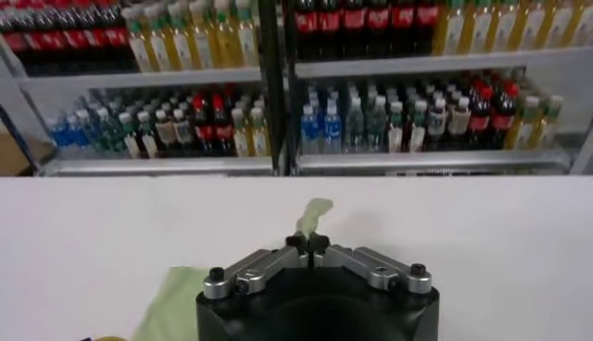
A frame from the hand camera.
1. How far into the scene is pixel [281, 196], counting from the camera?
Its depth is about 0.327 meters.
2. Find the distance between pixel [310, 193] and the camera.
It's roughly 0.328 meters from the lens.
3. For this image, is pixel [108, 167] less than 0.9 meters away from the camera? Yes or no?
No
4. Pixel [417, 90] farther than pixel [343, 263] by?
0.937 meters, approximately.
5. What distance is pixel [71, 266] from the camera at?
Looks like 0.267 meters.
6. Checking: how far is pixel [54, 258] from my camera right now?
Roughly 0.277 meters.
